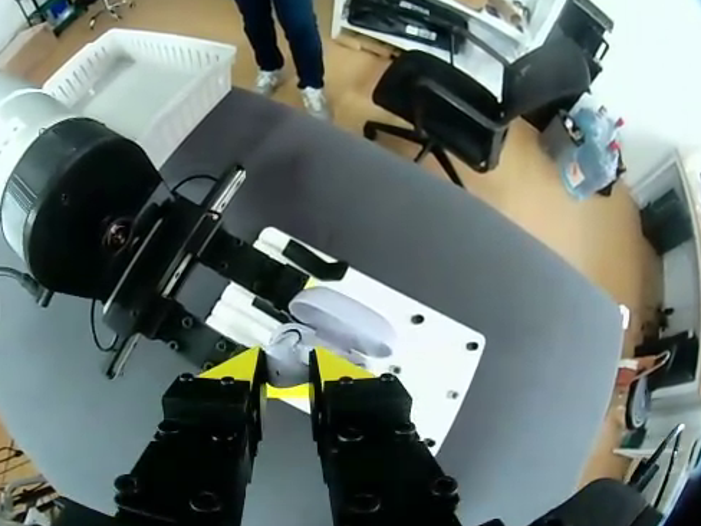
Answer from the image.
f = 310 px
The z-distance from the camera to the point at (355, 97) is 1.459 m.
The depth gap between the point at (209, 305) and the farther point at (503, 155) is 1.229 m.
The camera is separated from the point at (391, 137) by 1.402 m.
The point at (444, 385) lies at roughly 0.318 m from the camera.
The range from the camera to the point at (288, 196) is 0.358 m.
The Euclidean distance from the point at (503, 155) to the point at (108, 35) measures 1.827 m.
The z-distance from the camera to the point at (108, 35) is 0.314 m.
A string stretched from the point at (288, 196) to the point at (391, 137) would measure 1.206 m.
